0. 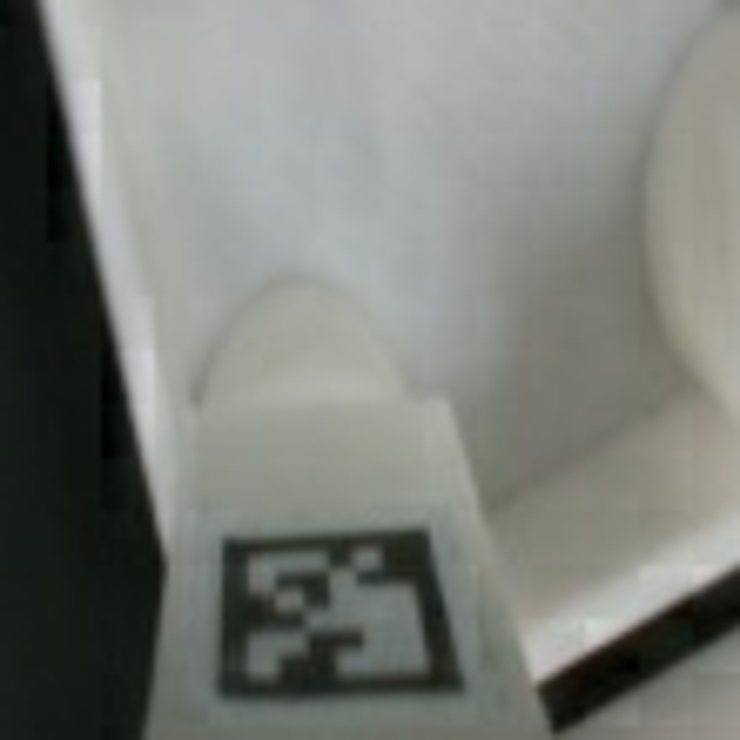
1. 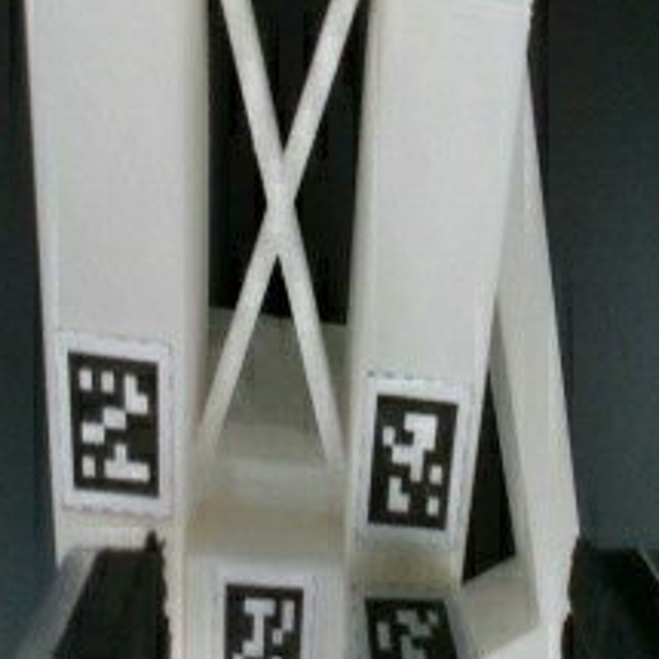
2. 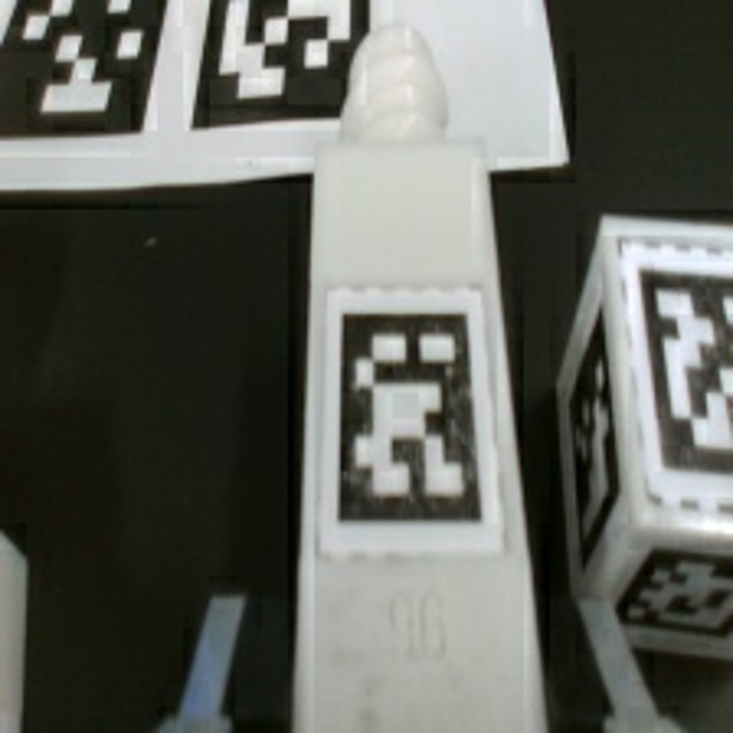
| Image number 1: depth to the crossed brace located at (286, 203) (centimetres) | 11.3 |
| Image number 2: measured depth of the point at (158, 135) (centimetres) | 13.7 |
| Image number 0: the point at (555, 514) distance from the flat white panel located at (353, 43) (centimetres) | 4.6 |
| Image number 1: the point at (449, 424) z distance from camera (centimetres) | 11.8 |
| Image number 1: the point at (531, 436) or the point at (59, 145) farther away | point at (531, 436) |
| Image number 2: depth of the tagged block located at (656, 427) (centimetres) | 7.4 |
